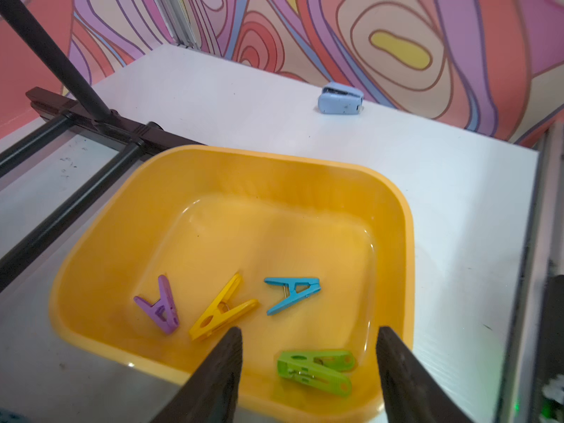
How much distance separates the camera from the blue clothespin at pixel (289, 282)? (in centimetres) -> Roughly 20.4 cm.
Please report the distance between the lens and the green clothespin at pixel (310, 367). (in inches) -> The green clothespin at pixel (310, 367) sits about 6.5 in away.
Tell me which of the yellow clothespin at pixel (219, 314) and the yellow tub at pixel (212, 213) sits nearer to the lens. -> The yellow clothespin is nearer the lens.
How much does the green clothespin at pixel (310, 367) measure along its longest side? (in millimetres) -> It measures roughly 44 mm.
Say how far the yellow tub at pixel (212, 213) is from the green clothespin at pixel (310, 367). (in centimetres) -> They're about 17.4 cm apart.
